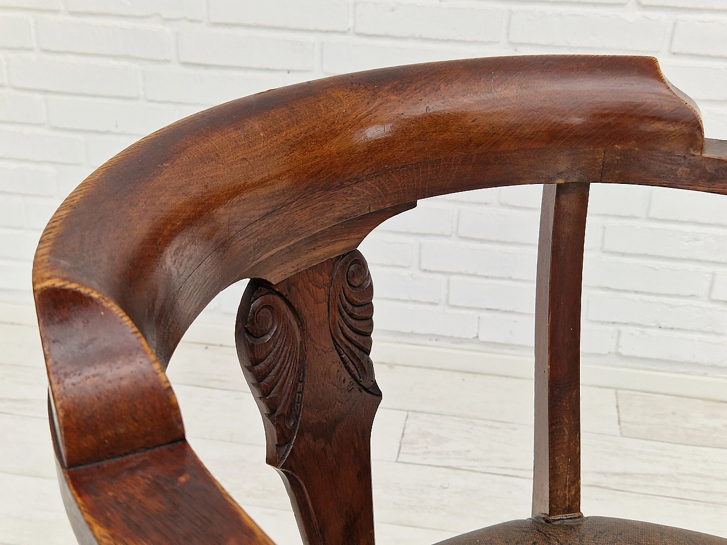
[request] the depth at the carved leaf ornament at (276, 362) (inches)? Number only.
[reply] 27.6
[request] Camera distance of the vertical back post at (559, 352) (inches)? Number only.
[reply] 31.5
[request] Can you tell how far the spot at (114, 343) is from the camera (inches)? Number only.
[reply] 19.1
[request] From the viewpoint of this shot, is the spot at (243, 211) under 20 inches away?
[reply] No
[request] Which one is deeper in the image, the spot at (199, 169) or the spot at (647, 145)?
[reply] spot at (647, 145)
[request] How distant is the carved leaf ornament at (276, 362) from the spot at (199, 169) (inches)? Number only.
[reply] 6.0
